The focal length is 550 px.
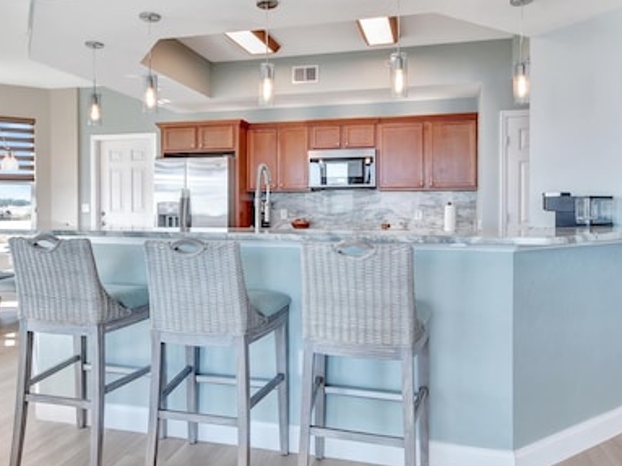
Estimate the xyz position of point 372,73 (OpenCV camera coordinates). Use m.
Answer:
(0.63, -1.60, 5.61)

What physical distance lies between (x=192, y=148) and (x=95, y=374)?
4.53 meters

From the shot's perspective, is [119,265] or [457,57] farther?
[457,57]

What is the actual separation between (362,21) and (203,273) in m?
3.21

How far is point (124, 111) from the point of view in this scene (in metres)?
6.96

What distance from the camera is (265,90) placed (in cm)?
295

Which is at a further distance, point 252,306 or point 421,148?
point 421,148

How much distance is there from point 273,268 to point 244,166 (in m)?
3.90

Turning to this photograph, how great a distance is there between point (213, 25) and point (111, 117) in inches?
161

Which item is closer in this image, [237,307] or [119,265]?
[237,307]

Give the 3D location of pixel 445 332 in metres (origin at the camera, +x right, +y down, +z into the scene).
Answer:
(0.58, 0.43, 2.32)

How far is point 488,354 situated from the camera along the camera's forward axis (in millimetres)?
2267

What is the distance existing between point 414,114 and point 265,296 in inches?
164

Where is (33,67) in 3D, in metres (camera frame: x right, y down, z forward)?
(-3.01, -1.79, 6.05)

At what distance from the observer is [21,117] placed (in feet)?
22.8

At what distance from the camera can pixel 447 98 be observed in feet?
19.4

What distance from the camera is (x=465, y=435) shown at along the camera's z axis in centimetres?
228

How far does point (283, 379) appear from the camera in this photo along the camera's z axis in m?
2.36

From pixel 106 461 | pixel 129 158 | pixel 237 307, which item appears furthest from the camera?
pixel 129 158

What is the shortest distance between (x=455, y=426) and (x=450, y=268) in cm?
68

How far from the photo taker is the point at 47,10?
317cm

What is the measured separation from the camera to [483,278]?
89.5 inches

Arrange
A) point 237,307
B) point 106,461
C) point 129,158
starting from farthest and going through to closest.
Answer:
point 129,158
point 106,461
point 237,307
